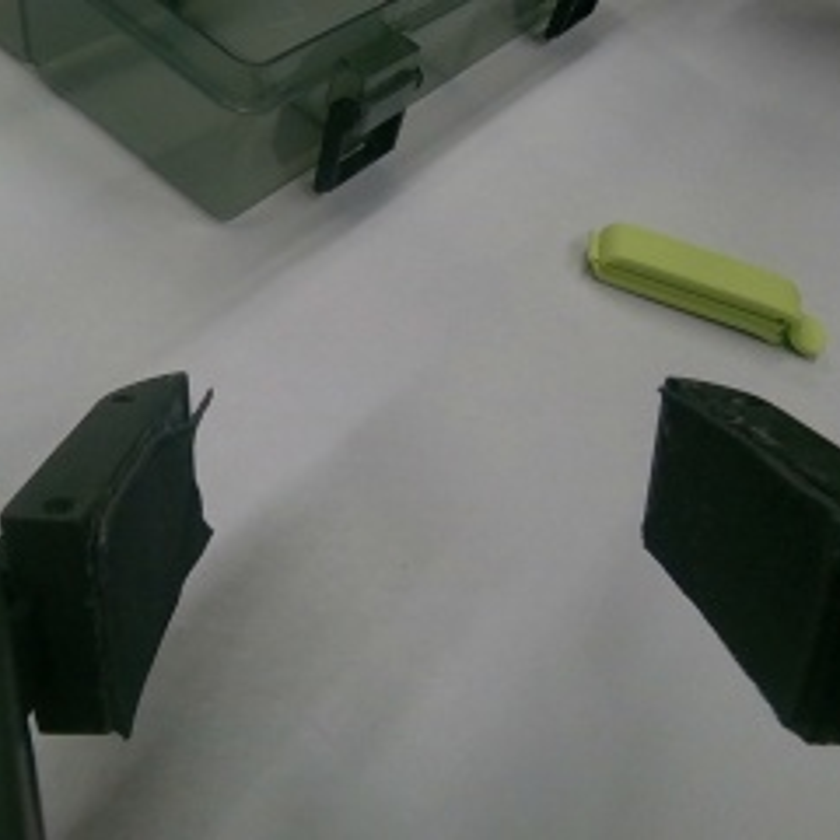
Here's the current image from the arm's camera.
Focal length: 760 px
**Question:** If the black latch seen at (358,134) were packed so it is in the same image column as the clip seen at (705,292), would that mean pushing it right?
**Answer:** yes

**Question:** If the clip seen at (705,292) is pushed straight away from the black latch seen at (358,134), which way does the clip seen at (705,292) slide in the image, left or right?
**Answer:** right

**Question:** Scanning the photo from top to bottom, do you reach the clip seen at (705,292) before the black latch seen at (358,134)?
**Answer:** no

